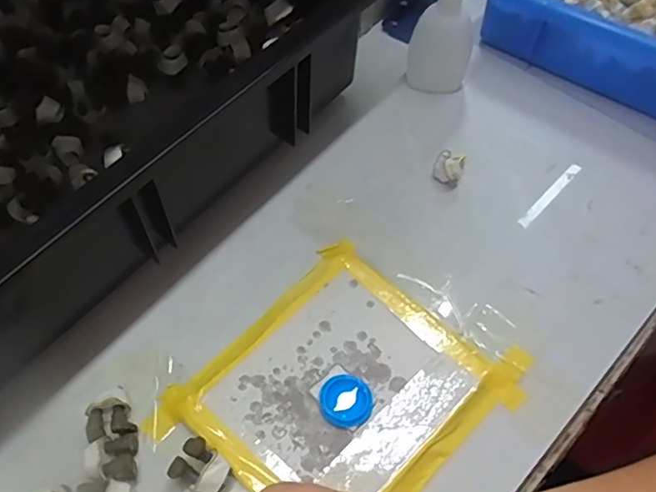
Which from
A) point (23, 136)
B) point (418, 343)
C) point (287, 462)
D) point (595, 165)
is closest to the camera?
point (287, 462)

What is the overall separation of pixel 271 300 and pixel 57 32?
0.295 m

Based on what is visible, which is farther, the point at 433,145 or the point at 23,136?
the point at 433,145

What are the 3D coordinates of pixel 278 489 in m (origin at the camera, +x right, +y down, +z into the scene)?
(-0.024, 0.120, 0.279)

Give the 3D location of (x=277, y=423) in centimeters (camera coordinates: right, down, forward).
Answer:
(-2.8, 10.0, 32.0)

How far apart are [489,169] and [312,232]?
0.452ft

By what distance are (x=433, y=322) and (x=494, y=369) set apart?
4.4 cm

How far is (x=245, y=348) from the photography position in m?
0.343

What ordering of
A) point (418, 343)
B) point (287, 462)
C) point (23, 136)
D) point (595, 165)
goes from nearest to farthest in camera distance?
point (287, 462), point (418, 343), point (23, 136), point (595, 165)

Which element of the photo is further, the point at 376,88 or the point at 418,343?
the point at 376,88

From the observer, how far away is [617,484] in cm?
28.9

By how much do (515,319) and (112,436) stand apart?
24.8 centimetres

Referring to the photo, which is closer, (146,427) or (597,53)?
(146,427)

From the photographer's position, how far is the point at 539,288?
376 millimetres

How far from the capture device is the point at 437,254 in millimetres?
388

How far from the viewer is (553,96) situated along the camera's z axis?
1.559 feet

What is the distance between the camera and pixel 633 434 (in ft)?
2.323

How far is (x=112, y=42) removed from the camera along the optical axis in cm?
44.7

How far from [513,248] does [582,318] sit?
0.061m

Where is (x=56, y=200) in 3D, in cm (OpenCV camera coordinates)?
(-17.6, -2.9, 36.5)

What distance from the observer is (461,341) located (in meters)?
0.354

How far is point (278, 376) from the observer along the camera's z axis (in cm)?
33.6

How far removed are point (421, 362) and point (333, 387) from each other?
55 millimetres
